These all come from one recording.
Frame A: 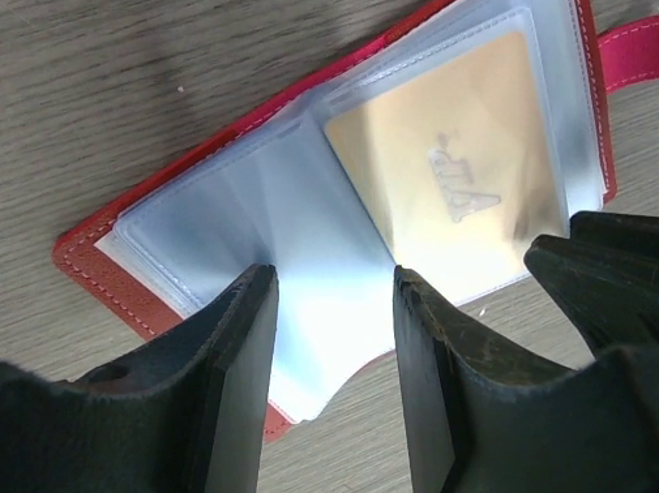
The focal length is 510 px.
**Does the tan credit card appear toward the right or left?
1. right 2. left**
1

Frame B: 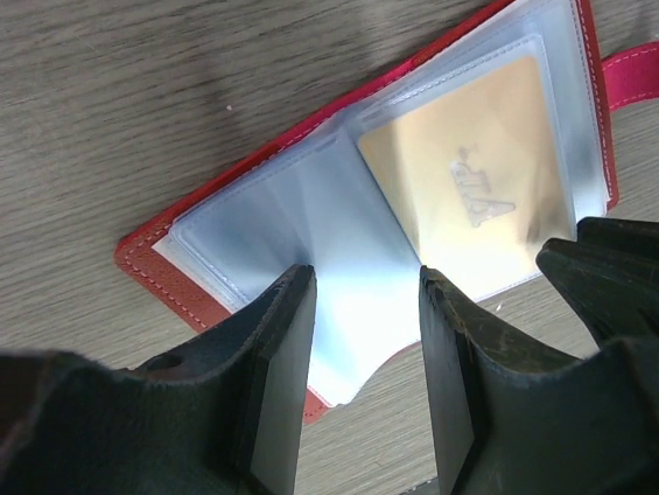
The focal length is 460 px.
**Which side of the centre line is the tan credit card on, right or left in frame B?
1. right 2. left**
1

